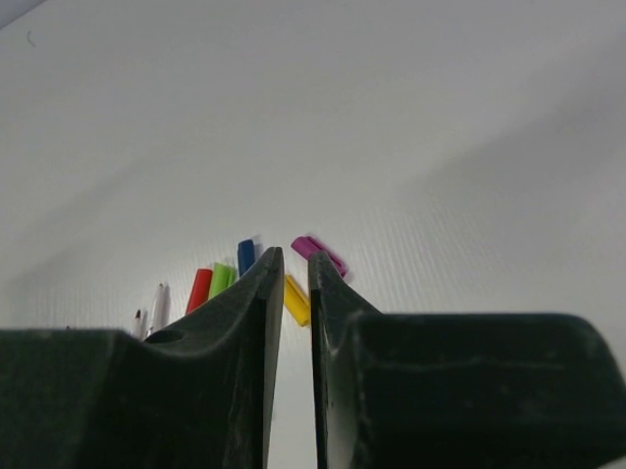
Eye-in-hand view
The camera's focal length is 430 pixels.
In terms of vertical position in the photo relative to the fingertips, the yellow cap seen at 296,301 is further down.
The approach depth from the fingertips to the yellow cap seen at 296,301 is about 51 mm.
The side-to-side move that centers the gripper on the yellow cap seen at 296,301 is 8 mm left.
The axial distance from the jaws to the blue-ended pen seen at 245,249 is 88 mm.
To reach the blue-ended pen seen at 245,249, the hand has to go left.
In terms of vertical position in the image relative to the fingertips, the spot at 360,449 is further down.
